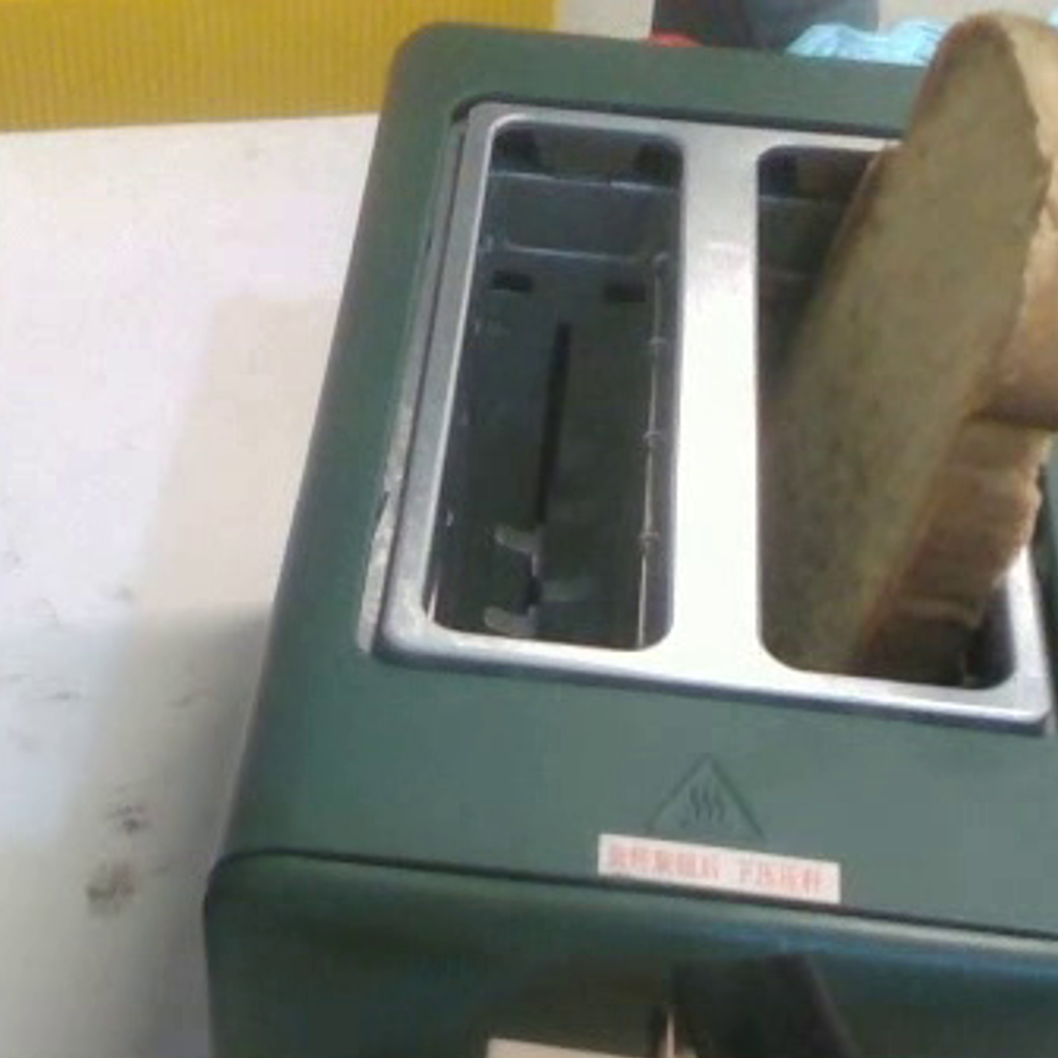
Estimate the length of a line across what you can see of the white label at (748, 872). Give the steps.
Real span ≈ 3.0 cm
Edges: (601, 854), (838, 883)
Span in the image = √((838 − 601)² + (883 − 854)²) = 239 px
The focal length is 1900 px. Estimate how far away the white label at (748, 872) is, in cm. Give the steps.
Depth = focal length × real span ÷ span in the image = 1900 × 3.0 ÷ 239 = 23.8 cm
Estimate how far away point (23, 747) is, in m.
0.457
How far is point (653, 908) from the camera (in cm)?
23.6
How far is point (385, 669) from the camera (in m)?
0.259
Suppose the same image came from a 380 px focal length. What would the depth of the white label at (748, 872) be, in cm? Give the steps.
Depth = focal length × real span ÷ span in the image = 380 × 3.0 ÷ 239 = 4.8 cm
